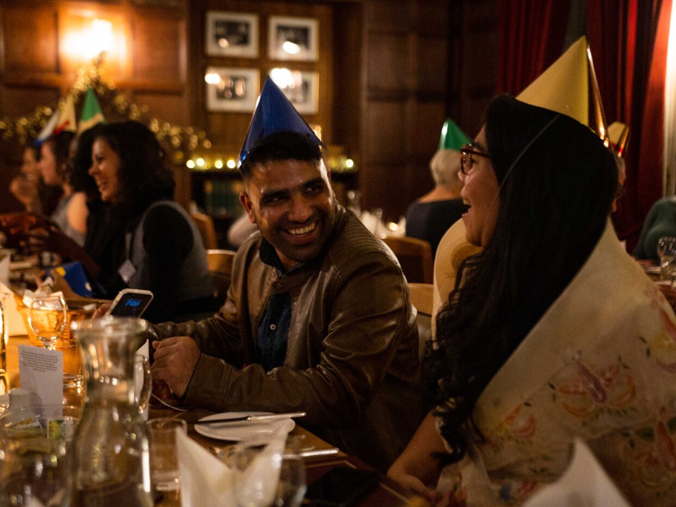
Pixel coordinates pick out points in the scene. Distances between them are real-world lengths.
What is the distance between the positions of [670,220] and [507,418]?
396 cm

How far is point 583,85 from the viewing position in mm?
2404

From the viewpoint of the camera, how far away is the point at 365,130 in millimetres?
7885

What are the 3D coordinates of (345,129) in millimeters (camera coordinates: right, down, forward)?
(78, -1331, 8178)

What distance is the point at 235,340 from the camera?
215cm

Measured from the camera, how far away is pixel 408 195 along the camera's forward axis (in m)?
8.16

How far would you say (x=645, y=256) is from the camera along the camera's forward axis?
4.92 m

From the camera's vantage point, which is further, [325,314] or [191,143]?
[191,143]

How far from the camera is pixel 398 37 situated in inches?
312

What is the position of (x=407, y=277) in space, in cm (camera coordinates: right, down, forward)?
(33, 11, 368)

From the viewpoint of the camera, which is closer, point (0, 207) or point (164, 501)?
point (164, 501)

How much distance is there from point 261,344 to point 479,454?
33.7 inches

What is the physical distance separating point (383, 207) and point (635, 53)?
9.26ft

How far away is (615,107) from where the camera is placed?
6361 millimetres

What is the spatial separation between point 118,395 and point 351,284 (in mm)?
872

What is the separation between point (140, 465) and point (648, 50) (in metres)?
6.22

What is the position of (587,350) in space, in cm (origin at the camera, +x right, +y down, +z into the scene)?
(37, 14, 114)

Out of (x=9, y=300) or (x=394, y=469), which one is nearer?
(x=394, y=469)

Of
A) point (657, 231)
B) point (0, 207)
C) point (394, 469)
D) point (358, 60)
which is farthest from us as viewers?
point (358, 60)

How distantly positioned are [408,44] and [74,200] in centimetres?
472

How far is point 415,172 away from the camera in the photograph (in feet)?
26.8

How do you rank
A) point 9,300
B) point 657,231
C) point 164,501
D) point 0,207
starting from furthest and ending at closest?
point 0,207
point 657,231
point 9,300
point 164,501

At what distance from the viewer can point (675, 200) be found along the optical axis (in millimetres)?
4868
